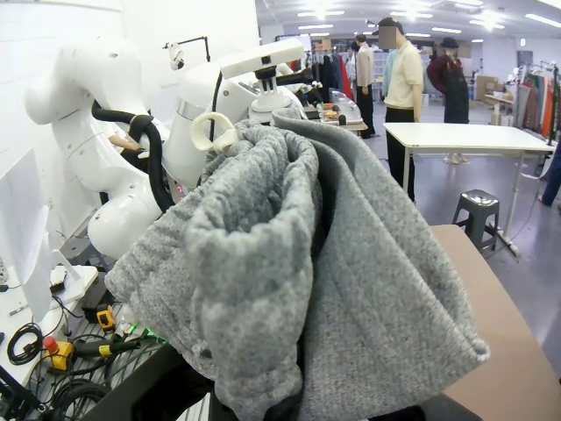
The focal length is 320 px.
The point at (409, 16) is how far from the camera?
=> 4.83 m.
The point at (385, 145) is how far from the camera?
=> 4.59 m.
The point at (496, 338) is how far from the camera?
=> 0.48 m.
